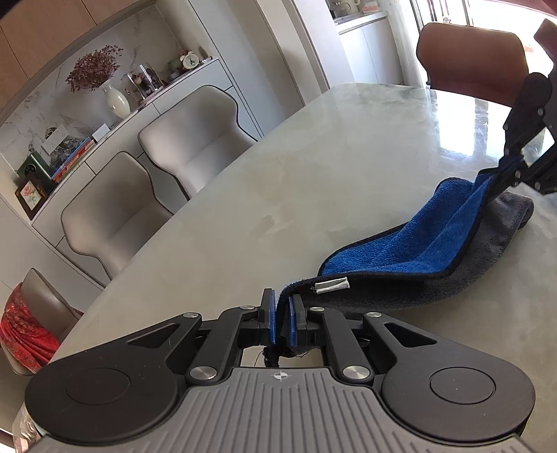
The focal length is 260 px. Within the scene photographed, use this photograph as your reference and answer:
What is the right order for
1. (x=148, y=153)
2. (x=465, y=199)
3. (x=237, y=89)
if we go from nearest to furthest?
(x=465, y=199)
(x=148, y=153)
(x=237, y=89)

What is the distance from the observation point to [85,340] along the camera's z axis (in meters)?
0.43

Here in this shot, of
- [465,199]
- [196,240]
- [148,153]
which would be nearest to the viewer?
[465,199]

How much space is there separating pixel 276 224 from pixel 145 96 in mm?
1229

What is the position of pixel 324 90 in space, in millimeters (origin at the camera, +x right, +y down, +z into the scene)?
(258, -830, 1322)

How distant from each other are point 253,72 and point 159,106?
55.5cm

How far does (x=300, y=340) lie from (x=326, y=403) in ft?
0.15

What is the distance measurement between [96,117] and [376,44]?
2042 millimetres

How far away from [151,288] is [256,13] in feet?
4.85

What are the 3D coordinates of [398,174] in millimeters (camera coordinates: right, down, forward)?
(191, -96, 381)

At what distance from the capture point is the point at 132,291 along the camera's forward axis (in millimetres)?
465

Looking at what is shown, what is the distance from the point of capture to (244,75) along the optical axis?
3.981 feet

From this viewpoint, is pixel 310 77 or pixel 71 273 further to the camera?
pixel 310 77

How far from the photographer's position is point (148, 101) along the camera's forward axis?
1.00 meters

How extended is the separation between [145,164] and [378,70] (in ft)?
6.05

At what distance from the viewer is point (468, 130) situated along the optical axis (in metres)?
0.38

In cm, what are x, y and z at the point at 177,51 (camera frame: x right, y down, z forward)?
(-61.3, -110.1, 118.5)

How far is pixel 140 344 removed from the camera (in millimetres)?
73

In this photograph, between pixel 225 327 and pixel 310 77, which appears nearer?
pixel 225 327

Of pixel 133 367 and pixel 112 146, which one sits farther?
pixel 112 146

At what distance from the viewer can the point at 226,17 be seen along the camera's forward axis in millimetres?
989

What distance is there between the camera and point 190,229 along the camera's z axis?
51.1cm

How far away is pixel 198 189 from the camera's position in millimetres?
1068
